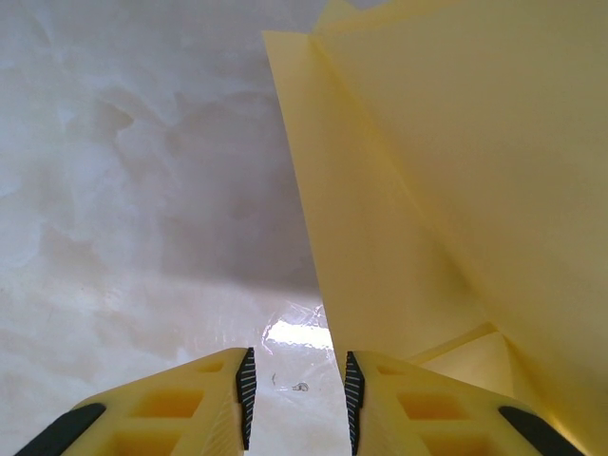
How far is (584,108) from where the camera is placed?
0.099 metres

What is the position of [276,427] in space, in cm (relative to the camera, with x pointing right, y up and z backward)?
(-0.8, -7.2, -13.7)

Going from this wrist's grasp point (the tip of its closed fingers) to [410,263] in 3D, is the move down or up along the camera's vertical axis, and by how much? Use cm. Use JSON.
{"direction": "up", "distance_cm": 2.4}

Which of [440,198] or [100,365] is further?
[100,365]

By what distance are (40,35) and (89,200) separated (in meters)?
0.054

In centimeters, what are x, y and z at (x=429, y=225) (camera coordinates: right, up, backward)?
(4.0, 0.2, -11.2)

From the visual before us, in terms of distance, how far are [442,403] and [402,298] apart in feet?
0.162

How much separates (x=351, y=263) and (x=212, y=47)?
7.8 centimetres

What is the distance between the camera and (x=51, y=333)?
14.3 centimetres

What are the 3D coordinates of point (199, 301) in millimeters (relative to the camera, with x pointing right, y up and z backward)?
(-34, -25, -130)

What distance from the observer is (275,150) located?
0.376 feet

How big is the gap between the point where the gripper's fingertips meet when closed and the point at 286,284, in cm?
3.5

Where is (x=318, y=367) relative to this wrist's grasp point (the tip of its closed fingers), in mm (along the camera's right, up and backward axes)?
(6, -13, -35)

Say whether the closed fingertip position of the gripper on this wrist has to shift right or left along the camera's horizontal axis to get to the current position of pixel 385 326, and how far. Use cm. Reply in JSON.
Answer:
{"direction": "right", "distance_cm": 2.8}

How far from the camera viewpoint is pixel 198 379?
0.074m

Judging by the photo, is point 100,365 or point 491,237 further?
point 100,365

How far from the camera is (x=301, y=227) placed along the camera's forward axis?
0.390 feet

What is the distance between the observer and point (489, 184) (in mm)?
106

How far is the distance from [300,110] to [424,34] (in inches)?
1.54

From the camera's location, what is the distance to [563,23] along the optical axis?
9.6cm

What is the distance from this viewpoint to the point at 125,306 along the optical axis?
13.5 cm

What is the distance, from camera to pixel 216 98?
0.114m

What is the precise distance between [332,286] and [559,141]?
3.02 inches

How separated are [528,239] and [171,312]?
118 mm

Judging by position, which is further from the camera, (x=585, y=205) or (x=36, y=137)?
(x=36, y=137)
